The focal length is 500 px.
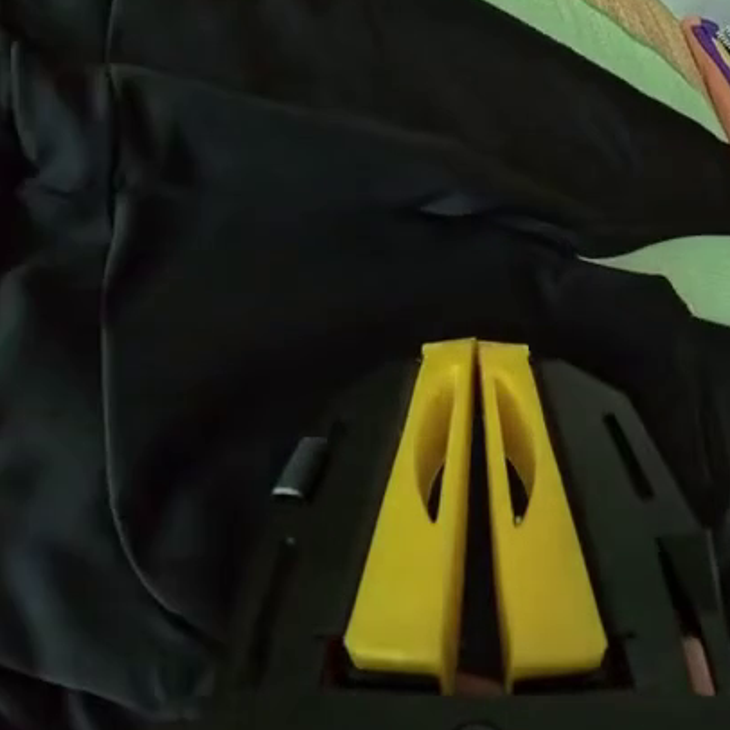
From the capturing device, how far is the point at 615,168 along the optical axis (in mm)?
411

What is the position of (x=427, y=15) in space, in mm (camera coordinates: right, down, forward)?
(35, -265, 331)

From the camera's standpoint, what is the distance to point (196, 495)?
17.2cm

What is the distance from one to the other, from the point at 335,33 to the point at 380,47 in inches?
1.32

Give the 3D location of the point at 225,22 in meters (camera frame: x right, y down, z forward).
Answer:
(-0.085, -0.185, 0.242)

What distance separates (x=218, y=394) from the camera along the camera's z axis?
189 millimetres

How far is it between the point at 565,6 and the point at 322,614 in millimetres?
679

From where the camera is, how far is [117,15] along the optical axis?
209 millimetres

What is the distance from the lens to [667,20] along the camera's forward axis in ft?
2.472

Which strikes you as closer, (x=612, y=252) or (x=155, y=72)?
(x=155, y=72)

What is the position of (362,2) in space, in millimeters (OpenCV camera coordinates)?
(-14, -248, 301)

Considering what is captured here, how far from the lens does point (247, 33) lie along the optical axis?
24.8 centimetres

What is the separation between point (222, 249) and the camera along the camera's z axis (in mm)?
207

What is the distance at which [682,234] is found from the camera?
1.490 feet

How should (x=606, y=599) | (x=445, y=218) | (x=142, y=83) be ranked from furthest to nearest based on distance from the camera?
(x=445, y=218) → (x=142, y=83) → (x=606, y=599)

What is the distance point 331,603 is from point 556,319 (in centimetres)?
27.5

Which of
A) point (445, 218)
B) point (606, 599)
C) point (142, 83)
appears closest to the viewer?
point (606, 599)

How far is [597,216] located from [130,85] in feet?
1.096

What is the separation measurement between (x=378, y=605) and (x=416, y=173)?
23.9 cm

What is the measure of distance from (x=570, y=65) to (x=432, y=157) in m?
0.284

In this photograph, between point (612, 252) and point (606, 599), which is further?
point (612, 252)

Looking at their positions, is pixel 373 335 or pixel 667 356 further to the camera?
pixel 667 356

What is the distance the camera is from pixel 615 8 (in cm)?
59.6
